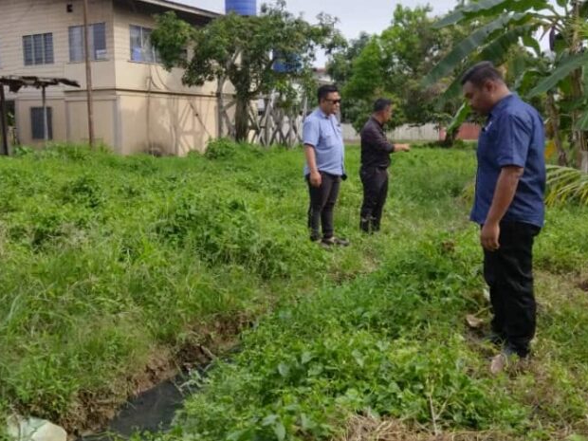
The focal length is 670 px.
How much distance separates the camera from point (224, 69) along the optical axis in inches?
786

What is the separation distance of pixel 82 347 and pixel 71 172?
904cm

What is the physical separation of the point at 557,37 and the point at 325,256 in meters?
4.81

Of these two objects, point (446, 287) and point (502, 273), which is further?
point (446, 287)

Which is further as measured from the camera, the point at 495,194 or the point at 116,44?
the point at 116,44

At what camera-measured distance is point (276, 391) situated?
11.1ft

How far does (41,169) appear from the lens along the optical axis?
12820 mm

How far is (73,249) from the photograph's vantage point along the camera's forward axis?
5.75 meters

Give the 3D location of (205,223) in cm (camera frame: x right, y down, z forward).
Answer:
(-87, 3, 660)

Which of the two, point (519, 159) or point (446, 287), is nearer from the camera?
point (519, 159)

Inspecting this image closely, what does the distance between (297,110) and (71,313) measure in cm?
1925

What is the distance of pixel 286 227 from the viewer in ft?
24.1

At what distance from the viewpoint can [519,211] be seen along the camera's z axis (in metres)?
3.95

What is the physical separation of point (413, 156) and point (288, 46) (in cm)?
479

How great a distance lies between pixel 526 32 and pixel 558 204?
2280 mm

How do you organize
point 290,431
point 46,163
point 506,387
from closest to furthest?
point 290,431
point 506,387
point 46,163

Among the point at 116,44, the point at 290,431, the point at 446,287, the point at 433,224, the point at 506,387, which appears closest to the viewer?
the point at 290,431

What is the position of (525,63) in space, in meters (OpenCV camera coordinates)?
(3.29, -2.24, 9.46)

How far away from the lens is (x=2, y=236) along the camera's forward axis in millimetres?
6179

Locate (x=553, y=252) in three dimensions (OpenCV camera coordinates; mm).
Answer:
(2584, 321, 6628)

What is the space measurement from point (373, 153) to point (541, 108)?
593 inches

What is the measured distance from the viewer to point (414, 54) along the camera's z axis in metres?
30.2

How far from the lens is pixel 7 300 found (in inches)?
192
